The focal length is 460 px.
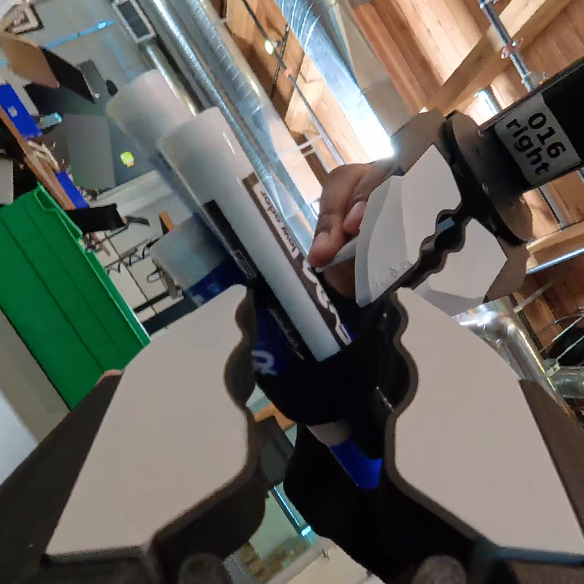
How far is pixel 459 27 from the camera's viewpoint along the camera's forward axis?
3.176 metres

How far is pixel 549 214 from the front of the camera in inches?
127.34

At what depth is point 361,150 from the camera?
4965 millimetres

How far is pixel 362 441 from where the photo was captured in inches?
6.03

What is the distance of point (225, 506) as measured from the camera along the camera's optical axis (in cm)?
6.8

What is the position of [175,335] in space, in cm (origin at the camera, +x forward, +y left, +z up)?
(10.7, 2.6, -1.1)

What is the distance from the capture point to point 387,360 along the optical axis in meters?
0.130

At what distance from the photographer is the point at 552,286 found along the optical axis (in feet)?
11.353

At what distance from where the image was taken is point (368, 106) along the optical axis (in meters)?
3.070

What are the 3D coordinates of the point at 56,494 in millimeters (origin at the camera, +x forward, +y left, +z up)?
(70, 35, -31)

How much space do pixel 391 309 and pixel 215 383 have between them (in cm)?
5.1

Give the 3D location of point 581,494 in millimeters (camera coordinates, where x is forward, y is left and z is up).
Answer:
(64, -44, -31)

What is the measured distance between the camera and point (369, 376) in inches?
5.37
